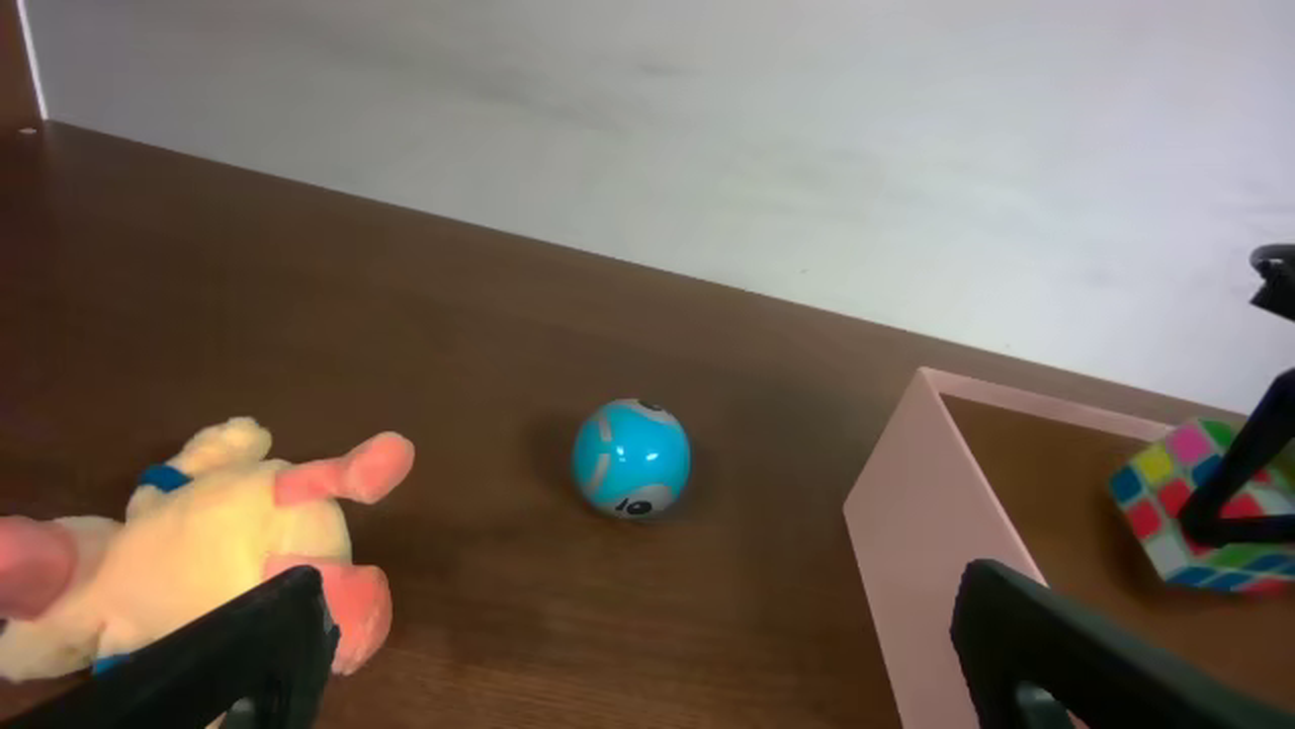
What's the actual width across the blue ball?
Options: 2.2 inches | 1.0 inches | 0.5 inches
2.2 inches

